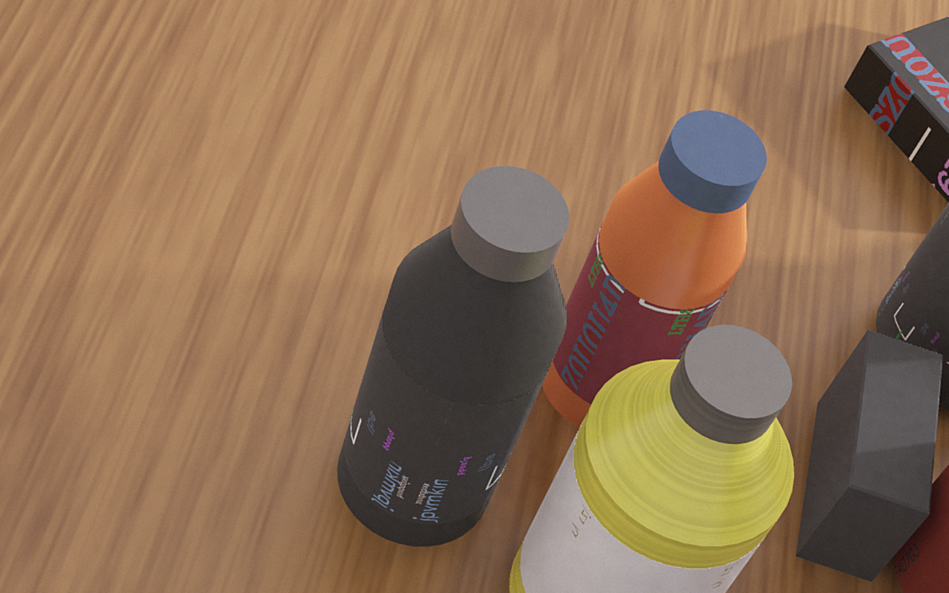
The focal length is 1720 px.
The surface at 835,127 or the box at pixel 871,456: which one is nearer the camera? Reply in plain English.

Between the surface at 835,127 and the box at pixel 871,456, the one more in the foreground is the box at pixel 871,456.

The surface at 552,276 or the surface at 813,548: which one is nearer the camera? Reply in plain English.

Between the surface at 552,276 and the surface at 813,548, the one more in the foreground is the surface at 552,276.

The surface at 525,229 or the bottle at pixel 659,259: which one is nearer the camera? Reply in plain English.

Between the surface at 525,229 and the bottle at pixel 659,259, the one more in the foreground is the surface at 525,229.

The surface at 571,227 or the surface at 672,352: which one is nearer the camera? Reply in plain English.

Between the surface at 571,227 and the surface at 672,352, the one more in the foreground is the surface at 672,352.

